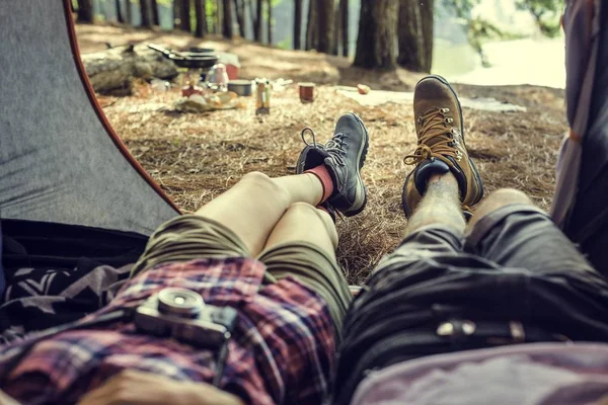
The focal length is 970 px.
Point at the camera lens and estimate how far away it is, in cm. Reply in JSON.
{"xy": [179, 302], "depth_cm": 128.2}
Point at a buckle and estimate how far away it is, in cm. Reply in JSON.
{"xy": [456, 328], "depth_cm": 125.1}
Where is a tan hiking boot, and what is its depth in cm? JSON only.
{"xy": [439, 145], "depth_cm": 221.4}
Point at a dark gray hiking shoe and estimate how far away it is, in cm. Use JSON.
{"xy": [340, 163], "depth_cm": 224.6}
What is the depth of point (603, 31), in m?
1.518
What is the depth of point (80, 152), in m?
1.949
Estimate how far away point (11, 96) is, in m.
1.845
